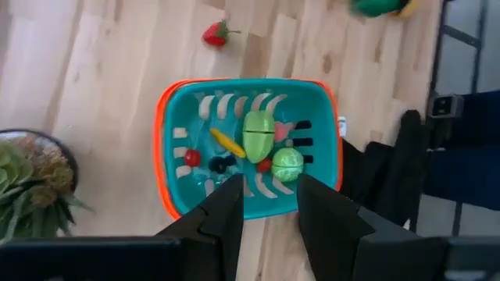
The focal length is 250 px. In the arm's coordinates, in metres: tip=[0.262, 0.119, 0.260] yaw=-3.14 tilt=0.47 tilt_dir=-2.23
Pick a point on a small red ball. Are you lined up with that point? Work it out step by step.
Small red ball: pixel (191, 156)
Spot straight below the gripper: (203, 159)
Error right in the image ≈ -0.018 m
Error up in the image ≈ 0.005 m
Image right, in the arm's axes = (cos(yaw), sin(yaw)) = (cos(-3.14), sin(-3.14)) = (-1.000, -0.002)
Image up, in the arm's axes = (-sin(yaw), cos(yaw)) = (0.002, -1.000)
Move = error right × image right + error up × image up = -0.018 × (-1.000, -0.002) + 0.005 × (0.002, -1.000) = (0.018, -0.005) m
Goal = tip + move = (0.262, 0.119) + (0.018, -0.005) = (0.280, 0.114) m
Length of the move = √(0.018² + (-0.005)²) = 0.019 m
Lined up (within 0.02 m)? 0.019 < 0.02, so yes
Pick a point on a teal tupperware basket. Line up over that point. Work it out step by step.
Teal tupperware basket: pixel (201, 104)
Spot straight below the gripper: (203, 159)
Error right in the image ≈ -0.002 m
Error up in the image ≈ 0.080 m
Image right, in the arm's axes = (cos(yaw), sin(yaw)) = (cos(-3.14), sin(-3.14)) = (-1.000, -0.002)
Image up, in the arm's axes = (-sin(yaw), cos(yaw)) = (0.002, -1.000)
Move = error right × image right + error up × image up = -0.002 × (-1.000, -0.002) + 0.080 × (0.002, -1.000) = (0.002, -0.080) m
Goal = tip + move = (0.262, 0.119) + (0.002, -0.080) = (0.264, 0.039) m
Length of the move = √(0.002² + (-0.080)²) = 0.080 m
Lined up before the move (within 0.02 m)? 0.080 ≥ 0.02, so no
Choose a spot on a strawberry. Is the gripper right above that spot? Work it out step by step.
Strawberry: pixel (216, 34)
Spot straight below the gripper: (203, 159)
Error right in the image ≈ 0.014 m
Error up in the image ≈ 0.177 m
Image right, in the arm's axes = (cos(yaw), sin(yaw)) = (cos(-3.14), sin(-3.14)) = (-1.000, -0.002)
Image up, in the arm's axes = (-sin(yaw), cos(yaw)) = (0.002, -1.000)
Move = error right × image right + error up × image up = 0.014 × (-1.000, -0.002) + 0.177 × (0.002, -1.000) = (-0.014, -0.177) m
Goal = tip + move = (0.262, 0.119) + (-0.014, -0.177) = (0.248, -0.058) m
Length of the move = √((-0.014)² + (-0.177)²) = 0.178 m
Lined up (within 0.02 m)? 0.178 ≥ 0.02, so no
